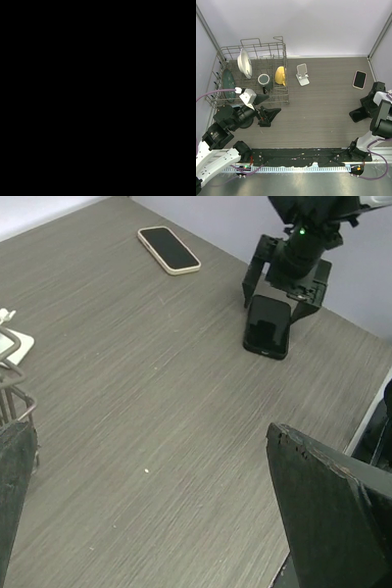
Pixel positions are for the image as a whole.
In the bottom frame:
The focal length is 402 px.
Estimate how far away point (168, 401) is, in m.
0.576
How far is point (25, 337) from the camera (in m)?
0.599
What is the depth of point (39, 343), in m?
0.606
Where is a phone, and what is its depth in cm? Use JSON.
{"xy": [269, 330], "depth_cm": 69.3}
